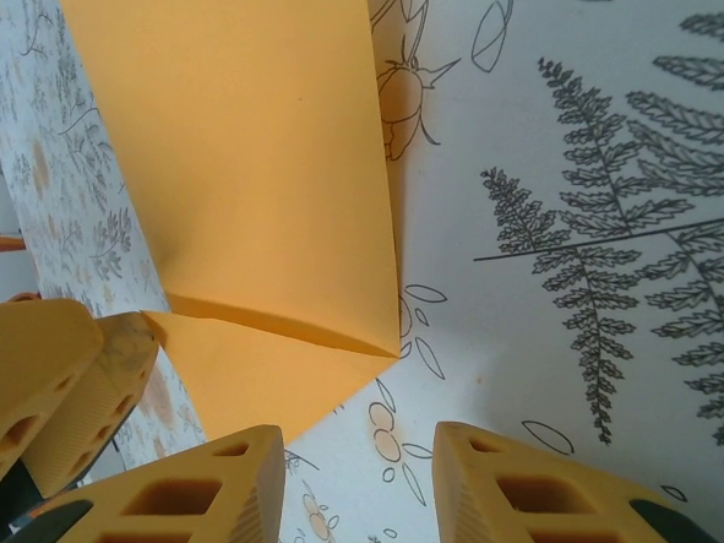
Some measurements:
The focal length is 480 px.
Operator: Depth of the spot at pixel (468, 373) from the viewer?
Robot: Approximately 9.8 cm
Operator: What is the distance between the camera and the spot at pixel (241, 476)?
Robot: Approximately 7.1 cm
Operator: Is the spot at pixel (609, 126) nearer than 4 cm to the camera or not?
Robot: No
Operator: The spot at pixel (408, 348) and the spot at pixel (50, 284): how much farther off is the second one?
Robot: Approximately 36.7 cm
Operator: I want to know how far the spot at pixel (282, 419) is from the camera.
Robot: Approximately 15.5 cm
